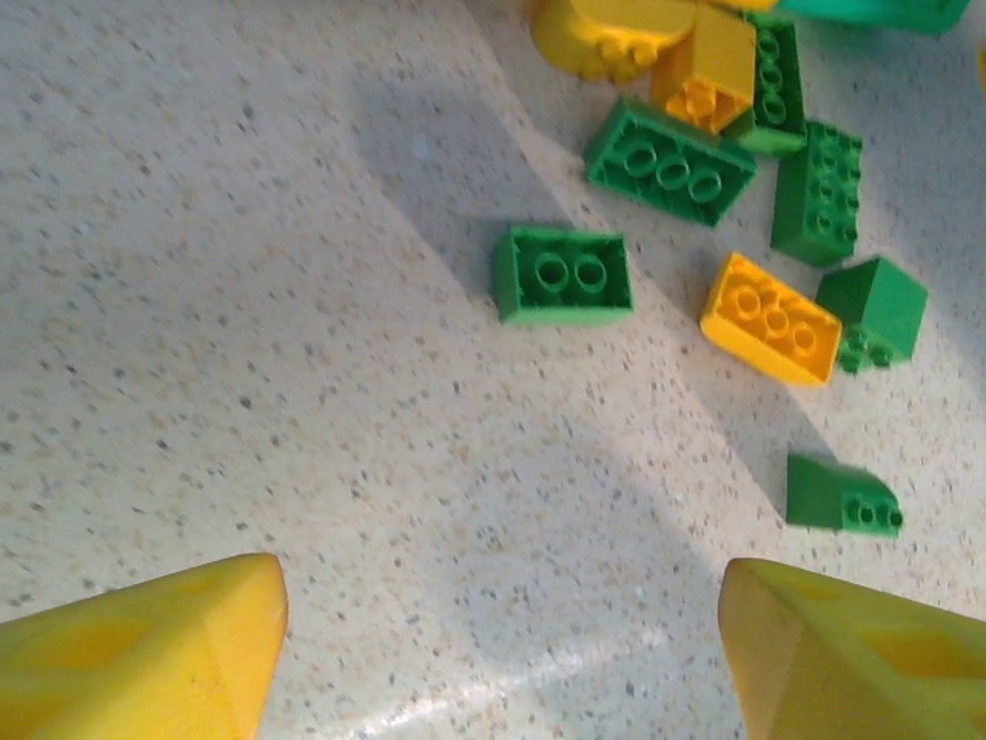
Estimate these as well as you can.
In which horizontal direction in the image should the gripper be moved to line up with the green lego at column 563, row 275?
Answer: right
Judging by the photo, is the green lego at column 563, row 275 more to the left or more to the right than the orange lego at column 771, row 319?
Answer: left
